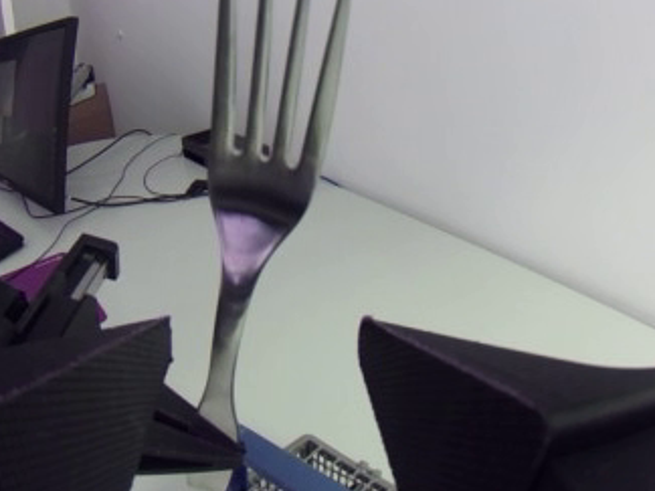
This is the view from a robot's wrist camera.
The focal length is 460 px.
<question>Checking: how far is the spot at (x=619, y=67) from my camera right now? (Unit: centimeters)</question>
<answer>49.7 centimeters</answer>
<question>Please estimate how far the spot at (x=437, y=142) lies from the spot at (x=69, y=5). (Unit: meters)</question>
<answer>2.392 meters</answer>
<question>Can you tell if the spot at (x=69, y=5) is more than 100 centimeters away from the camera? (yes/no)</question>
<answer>yes</answer>
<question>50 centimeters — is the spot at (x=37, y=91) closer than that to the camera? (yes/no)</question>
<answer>no</answer>
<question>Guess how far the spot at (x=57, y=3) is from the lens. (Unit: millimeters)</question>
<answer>2022 millimeters</answer>
